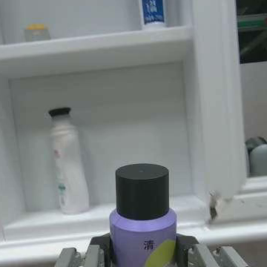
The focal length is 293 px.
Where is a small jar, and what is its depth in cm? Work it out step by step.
Pixel: (38, 32)
Edge pixels: (24, 32), (48, 32)
Apparent size = 48 - 24 = 24 px
Physical size ≈ 3.2 cm
Depth = focal length × physical size / apparent size = 293 × 3.2 / 24 = 39.1 cm
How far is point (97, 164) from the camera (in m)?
0.46
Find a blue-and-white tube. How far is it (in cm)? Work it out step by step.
Pixel: (151, 8)
Edge pixels: (141, 11), (164, 9)
Apparent size = √((164 - 141)² + (11 - 9)²) = 23 px
Physical size ≈ 3.1 cm
Depth = focal length × physical size / apparent size = 293 × 3.1 / 23 = 39.5 cm
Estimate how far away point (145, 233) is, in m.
0.18
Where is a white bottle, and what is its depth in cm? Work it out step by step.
Pixel: (70, 164)
Edge pixels: (55, 162), (81, 158)
Apparent size = √((81 - 55)² + (162 - 158)²) = 26 px
Physical size ≈ 3.6 cm
Depth = focal length × physical size / apparent size = 293 × 3.6 / 26 = 40.6 cm
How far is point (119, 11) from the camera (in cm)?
43.7
